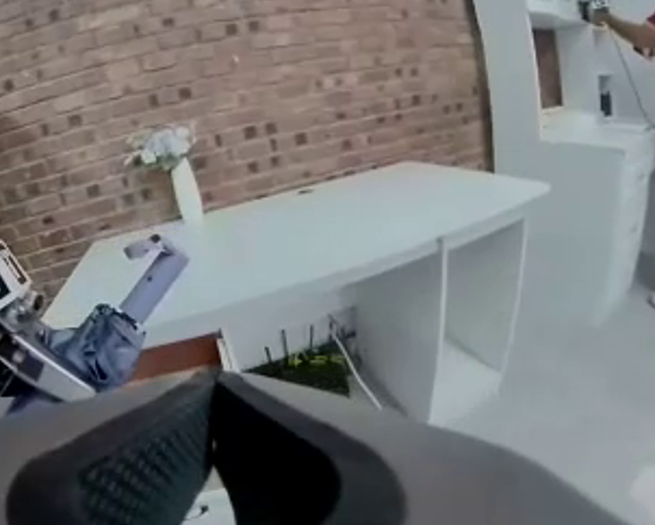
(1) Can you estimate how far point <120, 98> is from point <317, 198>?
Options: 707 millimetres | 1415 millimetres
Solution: 707 millimetres
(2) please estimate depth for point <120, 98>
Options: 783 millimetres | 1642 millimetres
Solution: 783 millimetres
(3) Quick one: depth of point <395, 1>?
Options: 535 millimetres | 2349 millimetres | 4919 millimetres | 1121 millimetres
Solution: 1121 millimetres
